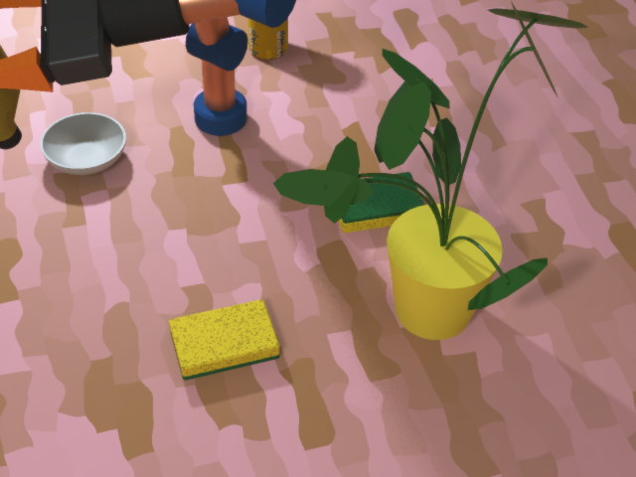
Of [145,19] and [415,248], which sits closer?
[145,19]

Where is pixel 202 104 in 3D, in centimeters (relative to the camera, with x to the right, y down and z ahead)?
(-16.3, -18.8, 143.9)

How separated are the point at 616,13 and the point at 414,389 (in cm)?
84.0

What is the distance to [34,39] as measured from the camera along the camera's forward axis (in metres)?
1.590

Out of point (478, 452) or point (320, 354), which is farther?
point (320, 354)

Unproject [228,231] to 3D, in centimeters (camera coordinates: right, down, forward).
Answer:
(-11.6, -1.0, 132.2)

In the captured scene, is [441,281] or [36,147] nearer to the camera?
[441,281]

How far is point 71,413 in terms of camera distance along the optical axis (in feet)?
3.698

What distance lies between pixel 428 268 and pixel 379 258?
172 millimetres

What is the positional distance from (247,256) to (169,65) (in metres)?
0.412

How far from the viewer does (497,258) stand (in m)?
1.144

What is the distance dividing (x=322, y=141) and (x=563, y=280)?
393 millimetres

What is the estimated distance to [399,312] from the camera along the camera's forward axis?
120.9cm

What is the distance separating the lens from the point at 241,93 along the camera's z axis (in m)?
1.463

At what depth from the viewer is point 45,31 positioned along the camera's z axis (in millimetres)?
947

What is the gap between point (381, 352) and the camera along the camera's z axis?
1196 millimetres

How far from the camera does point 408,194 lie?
1.342 metres
